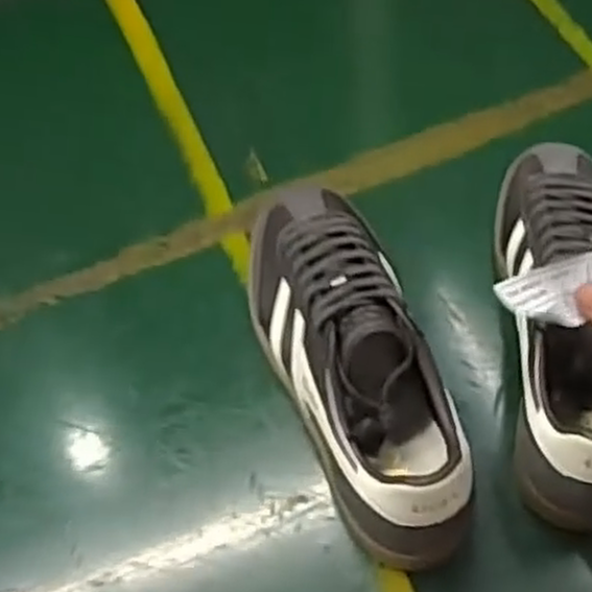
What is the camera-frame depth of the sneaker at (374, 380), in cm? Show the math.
Edge pixels: (279, 193), (443, 562)
Actual size across the line of sight ≈ 25.6 cm
Apparent size = sqrt((443 - 279)^2 + (562 - 193)^2) = 404 px
Focal length ≈ 830 px
Depth = focal length * actual size / apparent size = 830 * 25.6 / 404 = 52.6 cm
